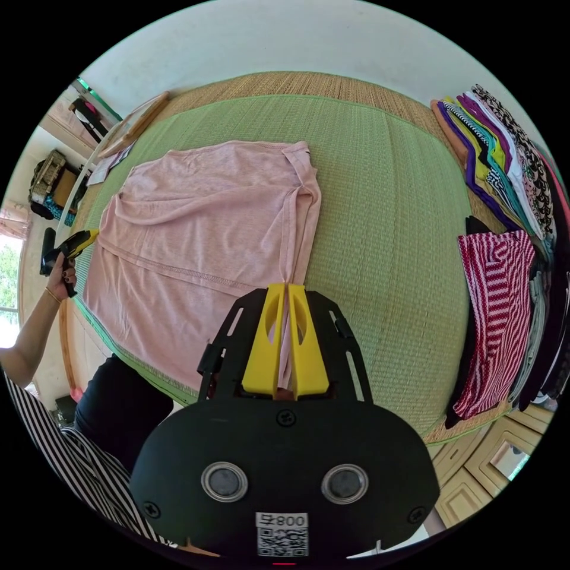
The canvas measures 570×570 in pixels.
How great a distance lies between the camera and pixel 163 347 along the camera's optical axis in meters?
0.217

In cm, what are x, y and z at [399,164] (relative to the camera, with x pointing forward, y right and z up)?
(21.2, 21.2, 23.3)

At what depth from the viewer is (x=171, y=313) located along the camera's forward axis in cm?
22.3

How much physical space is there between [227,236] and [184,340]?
16.8 cm

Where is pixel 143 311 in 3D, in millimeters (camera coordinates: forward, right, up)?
(227, -249, -37)

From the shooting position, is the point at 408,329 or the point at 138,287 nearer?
the point at 408,329

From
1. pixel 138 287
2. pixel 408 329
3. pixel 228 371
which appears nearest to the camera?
pixel 228 371

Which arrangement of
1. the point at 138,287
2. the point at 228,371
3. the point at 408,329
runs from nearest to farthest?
the point at 228,371 < the point at 408,329 < the point at 138,287

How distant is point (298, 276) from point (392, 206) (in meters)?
0.187

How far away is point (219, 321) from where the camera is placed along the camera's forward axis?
0.704ft

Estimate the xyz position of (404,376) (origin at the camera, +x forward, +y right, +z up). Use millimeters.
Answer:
(187, 175, -127)

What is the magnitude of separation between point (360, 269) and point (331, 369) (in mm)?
176

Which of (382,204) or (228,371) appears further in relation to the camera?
(382,204)

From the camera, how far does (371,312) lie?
0.663 ft

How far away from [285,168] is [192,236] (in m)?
0.184

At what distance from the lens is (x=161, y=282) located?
0.231 m

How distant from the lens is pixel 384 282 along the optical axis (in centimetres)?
20.2

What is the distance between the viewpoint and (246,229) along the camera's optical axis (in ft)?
0.735

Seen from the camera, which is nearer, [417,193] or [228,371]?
[228,371]

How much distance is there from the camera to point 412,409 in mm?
178

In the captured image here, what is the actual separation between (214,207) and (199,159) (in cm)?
15.6

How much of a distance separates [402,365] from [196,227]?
37.7 cm

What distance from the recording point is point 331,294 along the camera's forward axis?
211 millimetres
